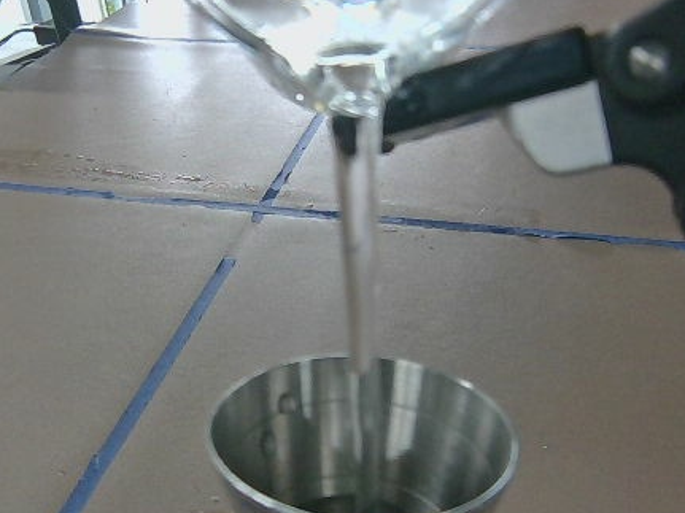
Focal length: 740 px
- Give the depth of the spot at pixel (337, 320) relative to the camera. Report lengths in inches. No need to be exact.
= 18
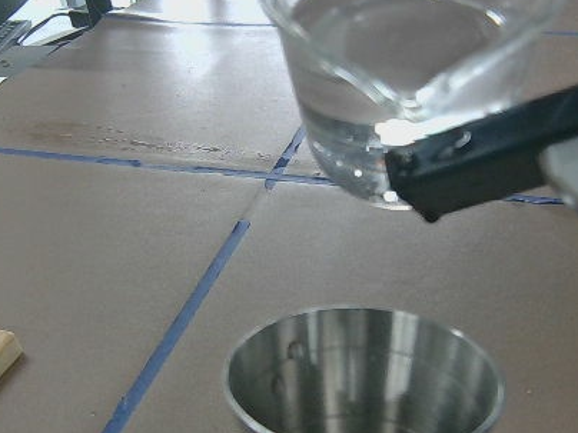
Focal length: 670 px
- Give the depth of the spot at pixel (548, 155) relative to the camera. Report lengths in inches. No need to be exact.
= 4
